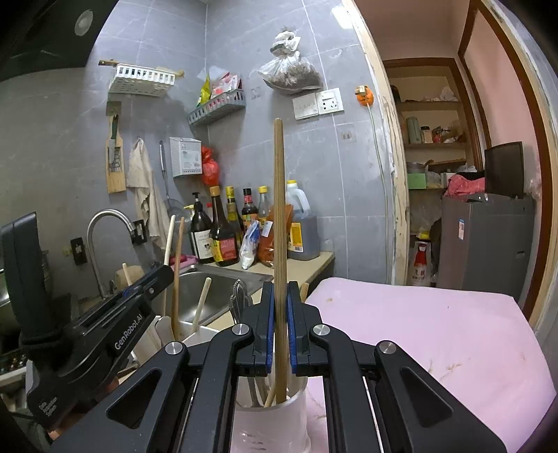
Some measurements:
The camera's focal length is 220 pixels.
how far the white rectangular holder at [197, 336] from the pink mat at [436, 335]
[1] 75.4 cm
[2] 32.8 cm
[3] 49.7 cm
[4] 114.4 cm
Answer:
2
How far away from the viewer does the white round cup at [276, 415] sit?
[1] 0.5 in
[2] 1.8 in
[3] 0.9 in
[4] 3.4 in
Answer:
4
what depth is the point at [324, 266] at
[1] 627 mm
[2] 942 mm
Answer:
1
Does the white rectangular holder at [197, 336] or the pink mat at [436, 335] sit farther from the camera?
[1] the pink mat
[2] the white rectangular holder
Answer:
1
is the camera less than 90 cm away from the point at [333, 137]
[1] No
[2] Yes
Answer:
2
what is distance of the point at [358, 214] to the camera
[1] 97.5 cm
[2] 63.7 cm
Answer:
2
